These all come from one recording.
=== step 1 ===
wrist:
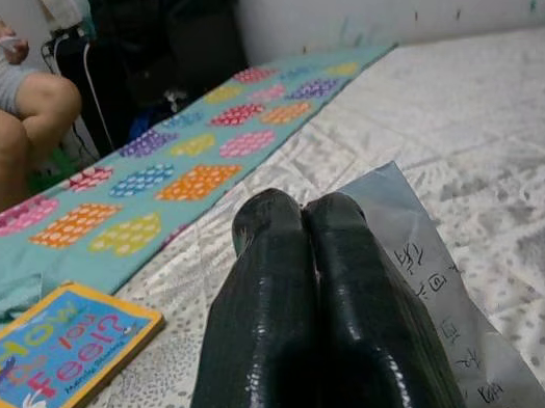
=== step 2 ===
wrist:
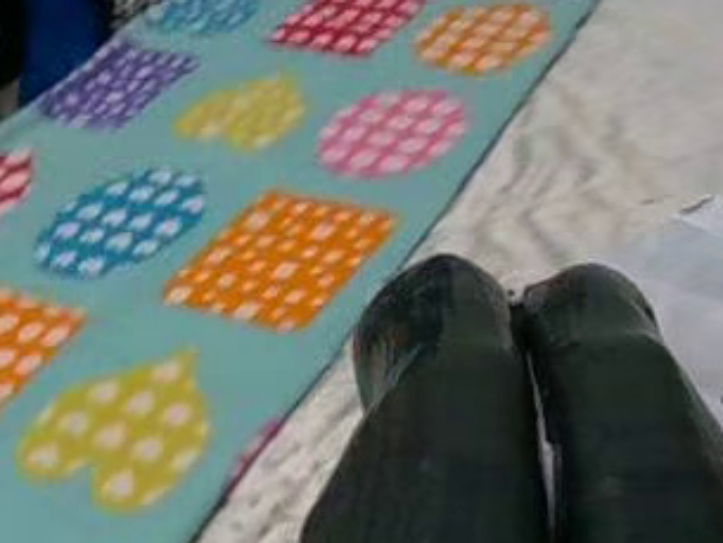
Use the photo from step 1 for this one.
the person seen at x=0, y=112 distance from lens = 1093 millimeters
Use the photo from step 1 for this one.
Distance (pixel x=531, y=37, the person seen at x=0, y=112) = 1374 millimeters
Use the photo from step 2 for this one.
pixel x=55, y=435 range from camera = 617 millimeters
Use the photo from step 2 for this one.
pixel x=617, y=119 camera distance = 755 millimeters
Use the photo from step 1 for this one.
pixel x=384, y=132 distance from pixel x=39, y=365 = 623 millimeters
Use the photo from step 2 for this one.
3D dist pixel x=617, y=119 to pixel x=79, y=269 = 436 millimeters
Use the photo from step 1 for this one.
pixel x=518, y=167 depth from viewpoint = 545 millimeters
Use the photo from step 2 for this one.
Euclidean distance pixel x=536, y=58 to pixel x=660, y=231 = 755 millimeters
